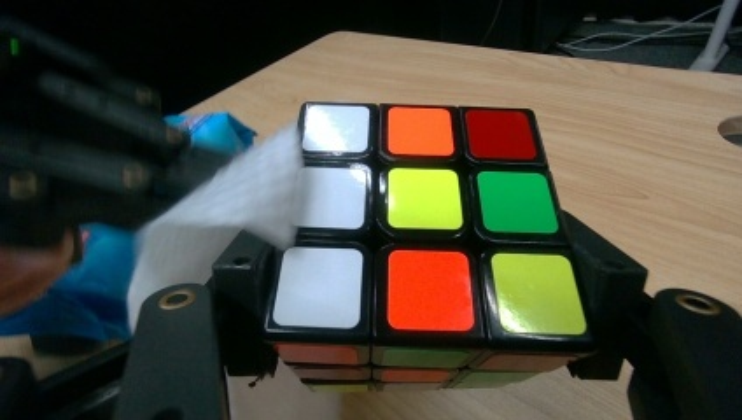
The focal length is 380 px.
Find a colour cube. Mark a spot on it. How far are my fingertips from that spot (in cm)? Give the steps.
Where the fingertips would meet: at (400, 239), depth ≈ 11.2 cm
Colour cube: at (426, 300), depth ≈ 6.9 cm
Forward = object depth − fingertip depth = 6.9 − 11.2 = -4.3 cm
Right of the fingertips ≈ 0.1 cm
Down from the fingertips ≈ 0.8 cm
Distance = √(forward² + right² + down²) = √((-4.3)² + 0.1² + 0.8²) = 4.4 cm
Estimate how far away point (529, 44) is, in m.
1.460
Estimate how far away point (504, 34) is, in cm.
140.0
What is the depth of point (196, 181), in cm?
10.9
